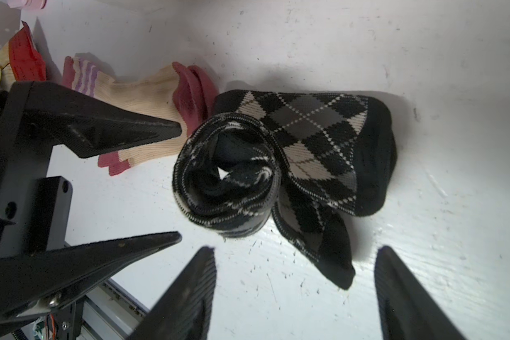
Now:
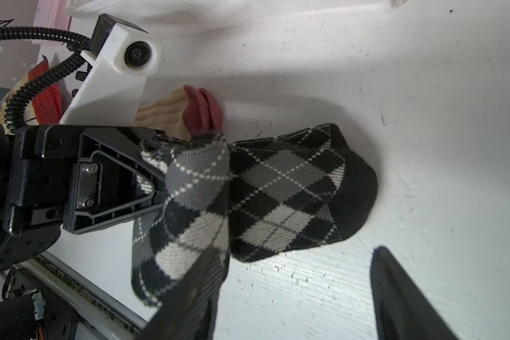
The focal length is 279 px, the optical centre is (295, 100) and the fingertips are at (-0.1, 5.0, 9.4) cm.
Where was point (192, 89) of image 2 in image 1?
[182, 67]
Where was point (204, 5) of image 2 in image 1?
out of view
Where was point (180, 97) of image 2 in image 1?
[169, 76]
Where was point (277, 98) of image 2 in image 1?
[282, 79]
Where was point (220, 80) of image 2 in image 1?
[214, 56]
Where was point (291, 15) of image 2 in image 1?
out of view
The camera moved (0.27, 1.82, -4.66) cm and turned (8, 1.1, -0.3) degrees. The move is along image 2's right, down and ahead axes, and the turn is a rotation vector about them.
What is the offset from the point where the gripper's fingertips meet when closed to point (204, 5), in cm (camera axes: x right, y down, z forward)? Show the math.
Same point in image 1: out of view, so can't triangulate
Estimated depth ≈ 24.7 cm
Right of the camera ≈ -8.1 cm
Down from the camera ≈ -7.9 cm
From the fingertips = (right, down, depth) − fingertips = (-8.1, -7.9, 24.7) − (-0.1, 5.0, 9.4) = (-8.0, -12.9, 15.3) cm
Is that point where the fingertips would close? no
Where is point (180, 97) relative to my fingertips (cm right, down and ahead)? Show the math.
Same point in image 1: (169, 76)
Lens distortion: small
Corrected for the turn = (169, 76) rotated by (-8, -1.1, 0.3) degrees = (163, 114)
Shift in x = 163 − 180 = -17 px
Pixels from centre = 163 − 295 = -132 px
Depth = (focal length × move right − pixels from centre × move ahead) / shift = (279 × 0.27 − (-132) × (-4.66)) / (-17) = (75.33 − 615.12) / (-17) = -539.79 / (-17) = 31.8 cm
Right of the camera = (x − centre x) × depth / focal length = (180 − 295) × 31.8 / 279 = -13.1 cm
Down from the camera = (y − centre y) × depth / focal length = (97 − 100) × 31.8 / 279 = -0.3 cm
From the fingertips = (right, down, depth) − fingertips = (-13.1, -0.3, 31.8) − (-0.1, 5.0, 9.4) = (-13.0, -5.3, 22.4) cm
Is that point where the fingertips would close? no
